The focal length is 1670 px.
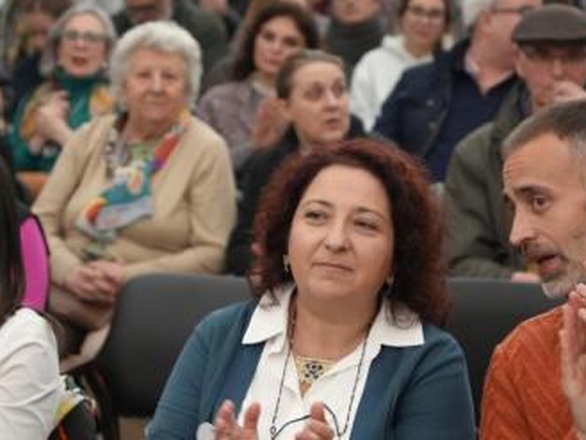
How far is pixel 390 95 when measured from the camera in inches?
225

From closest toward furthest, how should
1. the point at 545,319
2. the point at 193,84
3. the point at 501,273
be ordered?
the point at 545,319 → the point at 501,273 → the point at 193,84

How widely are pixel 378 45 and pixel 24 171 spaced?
2585 millimetres

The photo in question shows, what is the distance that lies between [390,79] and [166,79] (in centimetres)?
209

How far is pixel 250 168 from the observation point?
191 inches

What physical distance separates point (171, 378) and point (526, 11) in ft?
7.77

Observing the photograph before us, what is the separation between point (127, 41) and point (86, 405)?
2349mm

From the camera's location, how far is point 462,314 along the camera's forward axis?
3.61 metres

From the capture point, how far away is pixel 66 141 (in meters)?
5.54

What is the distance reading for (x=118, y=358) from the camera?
390cm

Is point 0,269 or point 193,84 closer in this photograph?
point 0,269

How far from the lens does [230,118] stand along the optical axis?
19.7 feet

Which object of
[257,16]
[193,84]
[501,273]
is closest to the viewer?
[501,273]

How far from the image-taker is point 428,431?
2.70 metres

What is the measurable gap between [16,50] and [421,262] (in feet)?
16.2

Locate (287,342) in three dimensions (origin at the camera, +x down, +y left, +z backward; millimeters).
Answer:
(207, 9, -2816)

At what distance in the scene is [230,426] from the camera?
2.52 meters

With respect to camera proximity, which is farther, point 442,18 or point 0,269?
point 442,18

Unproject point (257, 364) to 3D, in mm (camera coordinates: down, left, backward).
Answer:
(242, 60, -2798)

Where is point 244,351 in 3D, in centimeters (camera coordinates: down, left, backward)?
(22, 8, -281)

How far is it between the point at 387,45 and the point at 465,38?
1.37 meters

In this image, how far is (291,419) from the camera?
2.74 meters

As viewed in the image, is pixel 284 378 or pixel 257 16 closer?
pixel 284 378
